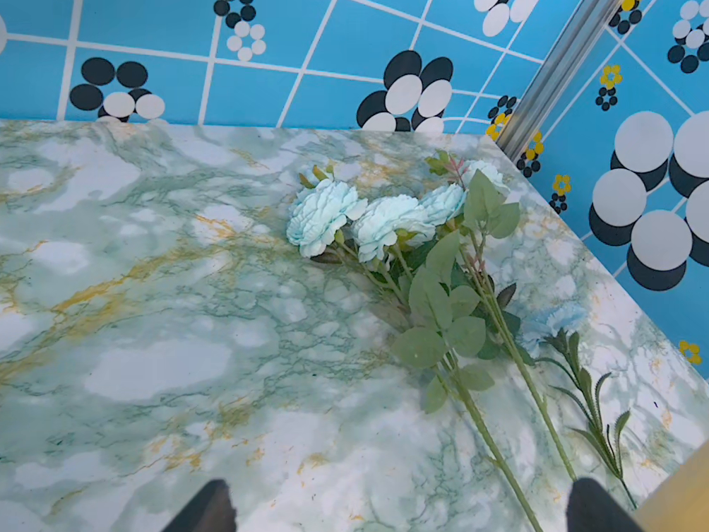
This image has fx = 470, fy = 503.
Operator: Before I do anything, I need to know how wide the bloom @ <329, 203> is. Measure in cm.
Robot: I'd estimate 4.3 centimeters.
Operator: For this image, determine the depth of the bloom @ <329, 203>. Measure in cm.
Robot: I'd estimate 41.2 centimeters.
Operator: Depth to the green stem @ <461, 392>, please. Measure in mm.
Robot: That's 381 millimeters.
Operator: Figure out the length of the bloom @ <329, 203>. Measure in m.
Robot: 0.070 meters.
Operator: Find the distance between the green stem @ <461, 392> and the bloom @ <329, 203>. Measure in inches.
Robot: Close to 7.2 inches.
